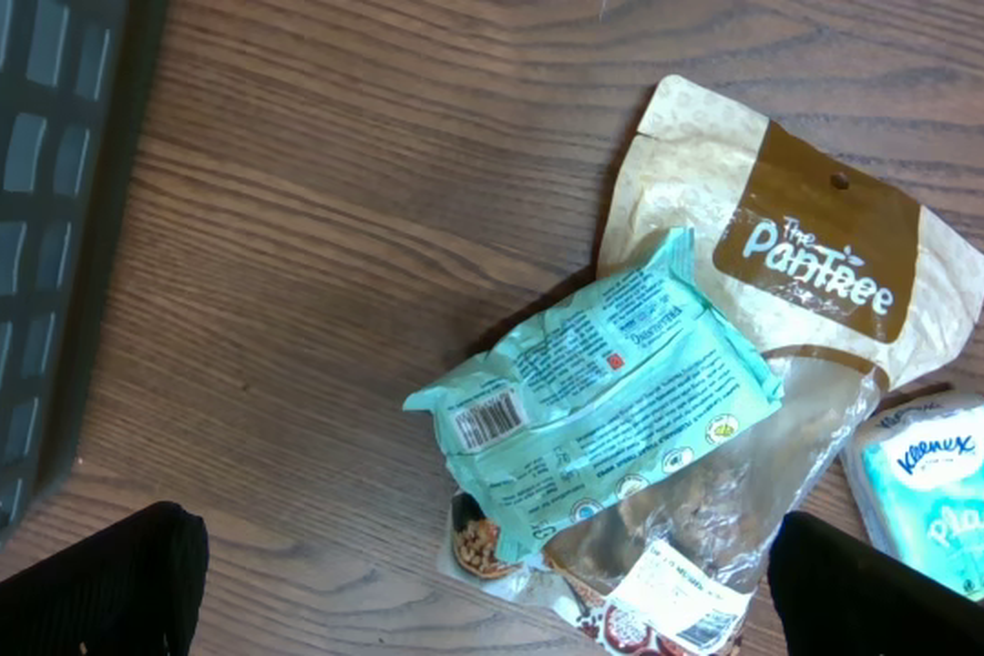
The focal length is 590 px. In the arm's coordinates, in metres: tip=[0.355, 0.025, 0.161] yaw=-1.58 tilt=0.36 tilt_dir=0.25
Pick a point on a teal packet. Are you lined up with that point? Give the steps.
Teal packet: pixel (622, 381)
Spot straight below the gripper: (511, 380)
Gap right in the image ≈ 0.040 m
Gap up in the image ≈ 0.002 m
Image right, in the arm's axes = (cos(yaw), sin(yaw)) = (cos(-1.58), sin(-1.58)) = (-0.009, -1.000)
Image up, in the arm's axes = (-sin(yaw), cos(yaw)) = (1.000, -0.009)
Move = gap right · image right + gap up · image up = 0.040 · (-0.009, -1.000) + 0.002 · (1.000, -0.009) = (0.002, -0.040) m
New position = tip + move = (0.355, 0.025) + (0.002, -0.040) = (0.357, -0.015) m
Distance to move = √(0.002² + (-0.040)²) = 0.040 m
Lined up (within 0.02 m)? 0.040 ≥ 0.02, so no
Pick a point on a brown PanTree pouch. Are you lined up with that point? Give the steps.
Brown PanTree pouch: pixel (837, 272)
Spot straight below the gripper: (511, 380)
Gap right in the image ≈ 0.114 m
Gap up in the image ≈ 0.043 m
Image right, in the arm's axes = (cos(yaw), sin(yaw)) = (cos(-1.58), sin(-1.58)) = (-0.009, -1.000)
Image up, in the arm's axes = (-sin(yaw), cos(yaw)) = (1.000, -0.009)
Move = gap right · image right + gap up · image up = 0.114 · (-0.009, -1.000) + 0.043 · (1.000, -0.009) = (0.042, -0.114) m
New position = tip + move = (0.355, 0.025) + (0.042, -0.114) = (0.397, -0.089) m
Distance to move = √(0.042² + (-0.114)²) = 0.121 m
Lined up (within 0.02 m)? 0.121 ≥ 0.02, so no
